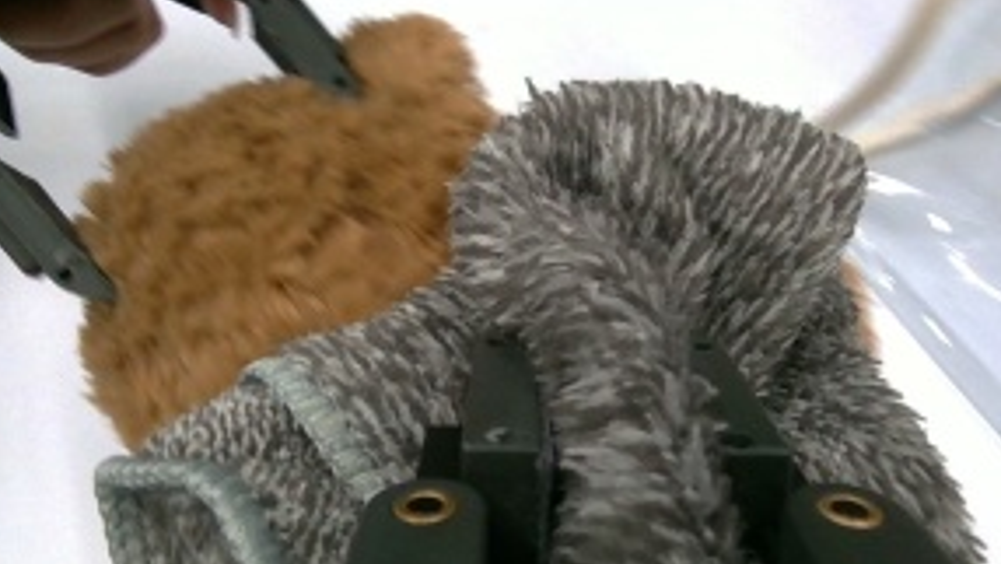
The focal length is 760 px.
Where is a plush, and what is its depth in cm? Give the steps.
Pixel: (264, 222)
Edges: (84, 317), (480, 99)
Size in pixels = sqrt((480 - 84)**2 + (317 - 99)**2) = 452 px
True size ~ 10.7 cm
Distance = focal length * true size / size in pixels = 760 * 10.7 / 452 = 18.0 cm
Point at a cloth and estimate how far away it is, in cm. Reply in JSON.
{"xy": [656, 197], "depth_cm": 10.5}
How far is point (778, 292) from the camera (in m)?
0.109
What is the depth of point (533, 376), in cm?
8.7
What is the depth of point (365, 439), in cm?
9.6
